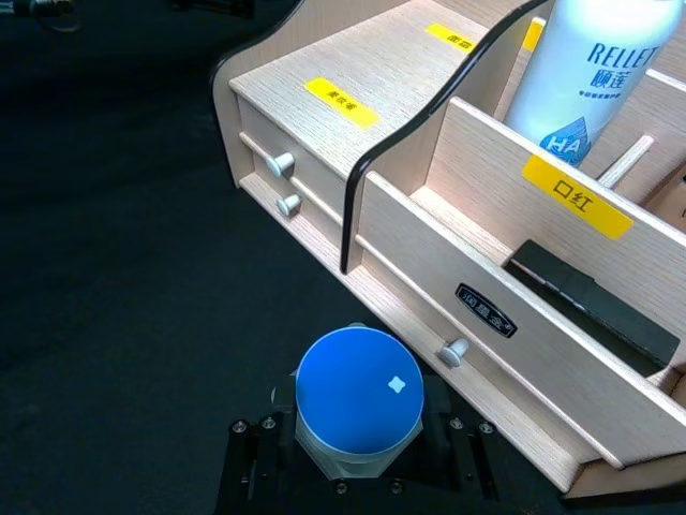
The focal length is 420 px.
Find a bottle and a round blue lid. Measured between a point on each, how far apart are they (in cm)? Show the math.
Bottle: at (598, 45), depth: about 15.5 cm
Round blue lid: at (358, 381), depth: about 16.9 cm
Difference in the image plane: about 15.5 cm
Depth difference = 16.9 - 15.5 = 1.4 cm
Total distance = sqrt(difference in the image plane^2 + depth difference^2) = sqrt(15.5^2 + 1.4^2) = 15.6 cm
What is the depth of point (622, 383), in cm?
14.7
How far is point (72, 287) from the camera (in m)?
0.258
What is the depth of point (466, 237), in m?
0.233
